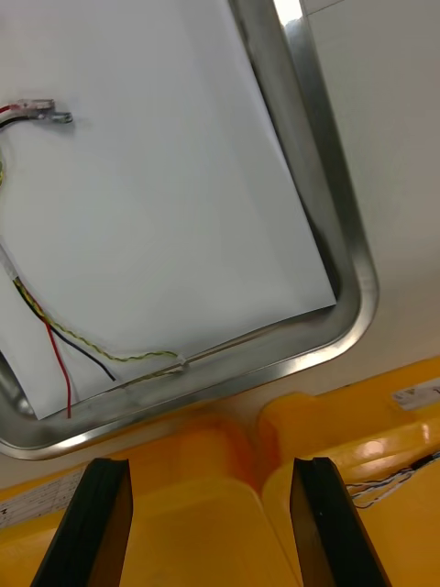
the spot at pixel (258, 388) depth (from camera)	252 millimetres
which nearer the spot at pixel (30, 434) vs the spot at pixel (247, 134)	the spot at pixel (247, 134)
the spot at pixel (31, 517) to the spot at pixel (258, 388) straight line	162 millimetres
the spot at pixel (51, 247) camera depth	214 millimetres
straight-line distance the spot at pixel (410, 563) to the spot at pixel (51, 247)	381 millimetres
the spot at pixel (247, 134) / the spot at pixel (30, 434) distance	229 millimetres
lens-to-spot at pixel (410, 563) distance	306 millimetres
